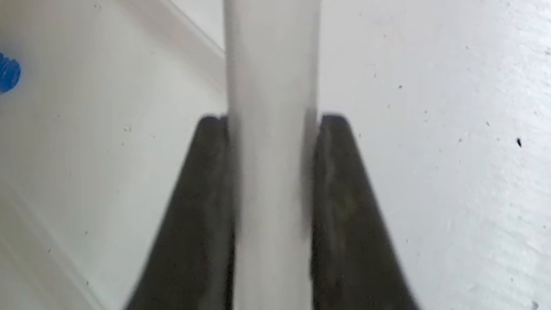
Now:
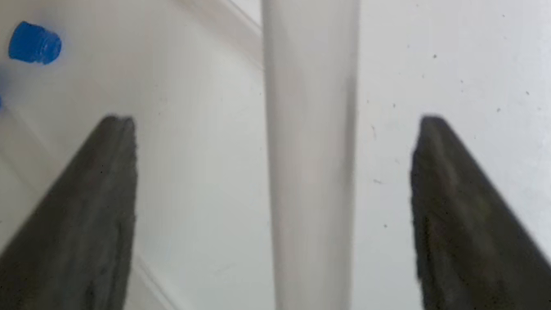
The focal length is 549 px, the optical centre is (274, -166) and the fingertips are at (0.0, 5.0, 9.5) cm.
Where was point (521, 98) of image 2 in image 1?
[481, 129]
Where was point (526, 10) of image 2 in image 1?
[487, 42]
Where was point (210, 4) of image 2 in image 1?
[179, 32]
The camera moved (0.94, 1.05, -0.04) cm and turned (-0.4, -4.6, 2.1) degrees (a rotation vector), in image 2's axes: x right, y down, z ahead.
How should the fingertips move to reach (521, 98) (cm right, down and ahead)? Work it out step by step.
In image 1: (481, 129)
Lens distortion: small, but non-square pixels can throw off triangulation
Depth ≈ 23.5 cm
Right of the camera ≈ 10.6 cm
Down from the camera ≈ 10.6 cm
Offset = (right, down, depth) − fingertips = (10.6, 10.6, 23.5) − (0.0, 5.0, 9.5) = (10.6, 5.6, 14.0) cm
Between the fingers? no
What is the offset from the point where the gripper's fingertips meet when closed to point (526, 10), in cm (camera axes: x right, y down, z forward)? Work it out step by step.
In image 1: (487, 42)
Lens distortion: small, but non-square pixels can throw off triangulation
Depth ≈ 24.6 cm
Right of the camera ≈ 11.3 cm
Down from the camera ≈ 7.4 cm
Offset = (right, down, depth) − fingertips = (11.3, 7.4, 24.6) − (0.0, 5.0, 9.5) = (11.3, 2.4, 15.1) cm
Between the fingers? no
